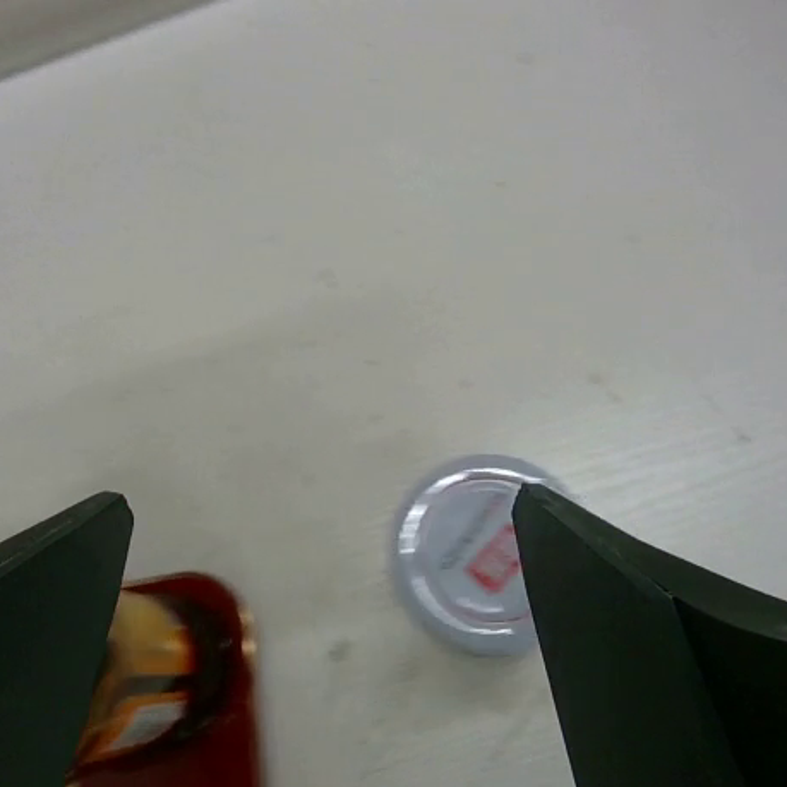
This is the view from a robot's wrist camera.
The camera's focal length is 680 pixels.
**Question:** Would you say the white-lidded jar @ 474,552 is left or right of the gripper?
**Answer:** right

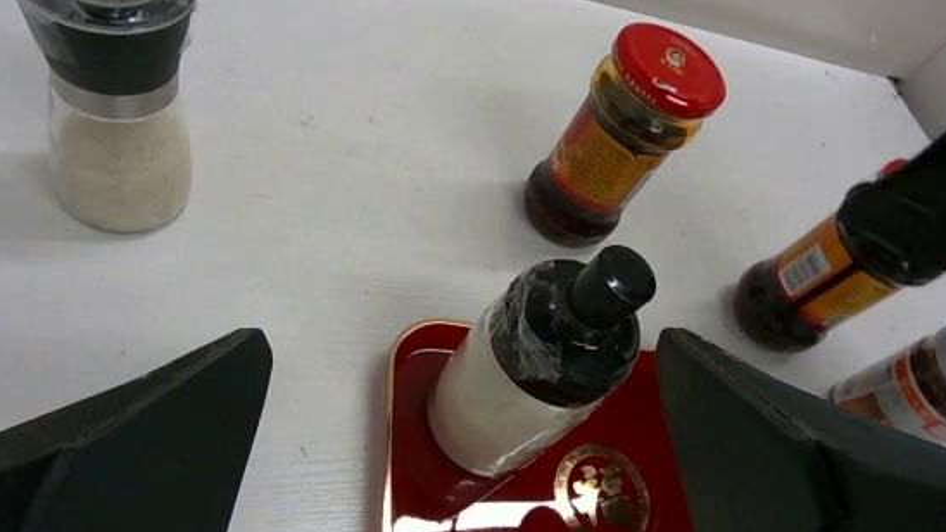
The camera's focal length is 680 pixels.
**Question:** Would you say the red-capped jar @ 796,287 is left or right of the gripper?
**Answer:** right

